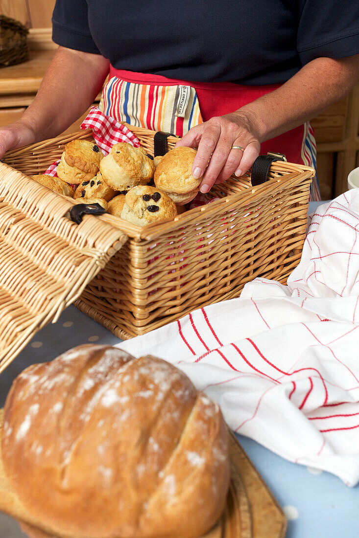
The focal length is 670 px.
<question>Order the basket rim located at <185, 216> and the pile of scones located at <126, 179> by distance to the camera: which is closest?
Options: the pile of scones | the basket rim</question>
<answer>the basket rim</answer>
<question>which is deeper the surface at <232, 25> or the surface at <231, 286>
Options: the surface at <231, 286> | the surface at <232, 25></question>
<answer>the surface at <232, 25></answer>
<question>Is it the scone located at <177, 175> or the surface at <162, 78> that's closer to the camera?
Options: the surface at <162, 78> | the scone located at <177, 175></question>
<answer>the scone located at <177, 175></answer>
<question>Estimate the distance from the camera to the surface at <87, 77>.
Options: 2634 mm | 1252 mm</question>
<answer>1252 mm</answer>
